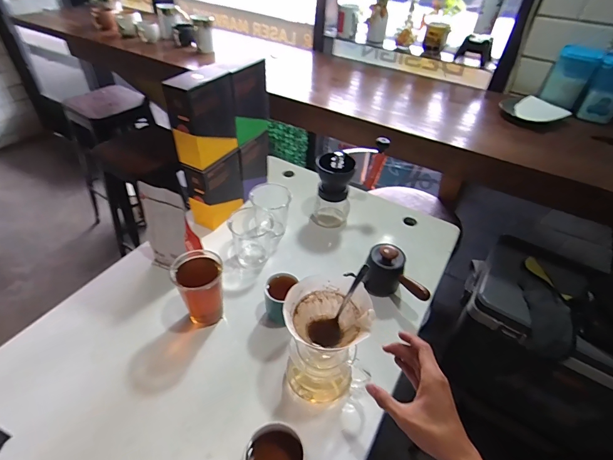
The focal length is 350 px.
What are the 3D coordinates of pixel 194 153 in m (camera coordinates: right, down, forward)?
(-0.217, -0.149, 0.681)

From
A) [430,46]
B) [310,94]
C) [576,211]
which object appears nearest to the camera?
[576,211]

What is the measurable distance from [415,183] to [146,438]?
5.845 ft

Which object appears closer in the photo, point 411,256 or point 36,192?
point 411,256

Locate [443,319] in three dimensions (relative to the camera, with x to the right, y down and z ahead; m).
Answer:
(0.568, 0.371, 1.445)

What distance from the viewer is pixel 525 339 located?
790 mm

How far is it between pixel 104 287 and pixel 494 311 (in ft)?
2.760

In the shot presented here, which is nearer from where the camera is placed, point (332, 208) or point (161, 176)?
point (332, 208)

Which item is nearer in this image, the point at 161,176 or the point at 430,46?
the point at 430,46

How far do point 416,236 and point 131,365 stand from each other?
25.45 inches

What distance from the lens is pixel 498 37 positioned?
101.6 centimetres

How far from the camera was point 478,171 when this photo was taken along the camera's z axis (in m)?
0.850

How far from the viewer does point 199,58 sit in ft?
3.819

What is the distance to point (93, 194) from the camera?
1.881 m

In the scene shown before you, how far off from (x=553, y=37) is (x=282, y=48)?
0.829 meters

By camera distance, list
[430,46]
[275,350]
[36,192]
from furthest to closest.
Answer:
1. [36,192]
2. [430,46]
3. [275,350]

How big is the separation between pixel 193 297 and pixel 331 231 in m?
0.402

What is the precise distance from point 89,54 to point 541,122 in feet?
7.038

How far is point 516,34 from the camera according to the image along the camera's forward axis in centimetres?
95.2

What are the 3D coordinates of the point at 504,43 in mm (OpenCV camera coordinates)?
(555, -523, 995)

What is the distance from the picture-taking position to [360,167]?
1.555 meters

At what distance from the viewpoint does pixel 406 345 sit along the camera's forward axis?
0.469 m

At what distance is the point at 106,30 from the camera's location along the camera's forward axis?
1.269 meters
